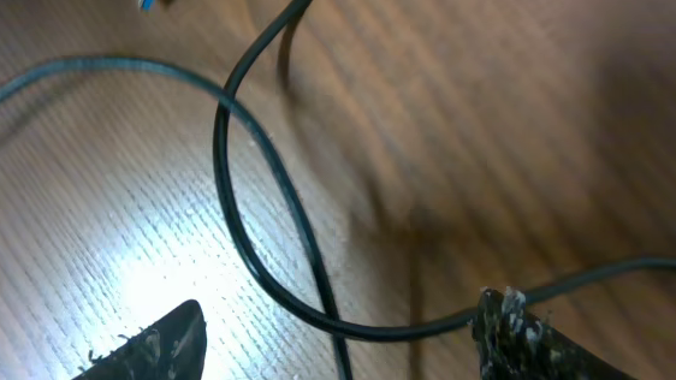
Q1. Estimate the camera's range to point (322, 42).
1. 31.4 centimetres
2. 15.7 centimetres
3. 3.9 centimetres
4. 7.8 centimetres
A1. 2

Q2. I'd like the distance from the camera to point (212, 40).
1. 33.7 centimetres
2. 7.8 centimetres
3. 16.2 centimetres
4. 70.2 centimetres
A2. 3

Q3. Which one is farther, camera-wise: point (664, 135) or point (111, 9)?
1. point (664, 135)
2. point (111, 9)
A3. 2

Q4. Point (102, 343) is how far from the camera?
1. 6.4 centimetres
2. 10.2 centimetres
3. 16.4 centimetres
A4. 3

Q5. please estimate depth for point (170, 129)
1. 7.6 centimetres
2. 16.3 centimetres
A5. 2

Q6. How far back from the lens is point (452, 21)?
1. 15.2 centimetres
2. 8.1 centimetres
A6. 1

Q7. Compute the norm of the vector from point (664, 135) to point (102, 343).
1. 23.8 centimetres
2. 6.2 centimetres
3. 15.2 centimetres
4. 9.7 centimetres
A7. 1

